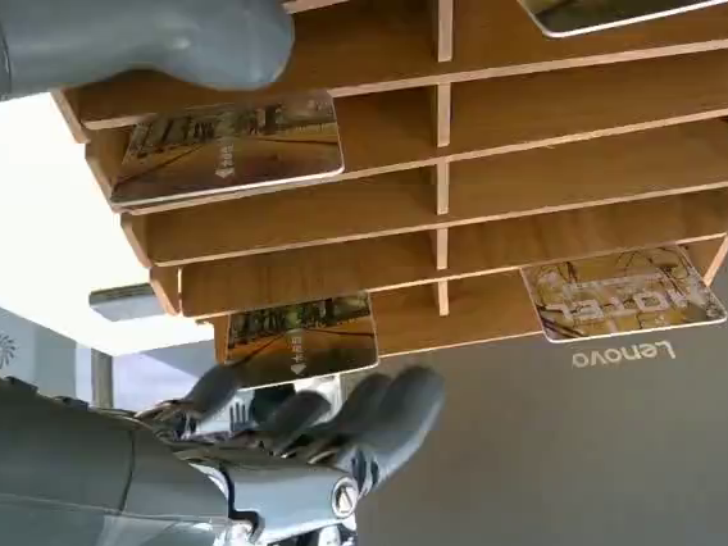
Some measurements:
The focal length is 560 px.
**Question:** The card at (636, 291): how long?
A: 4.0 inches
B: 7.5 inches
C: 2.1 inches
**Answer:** C: 2.1 inches

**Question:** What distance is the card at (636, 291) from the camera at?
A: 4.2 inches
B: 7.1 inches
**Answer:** B: 7.1 inches

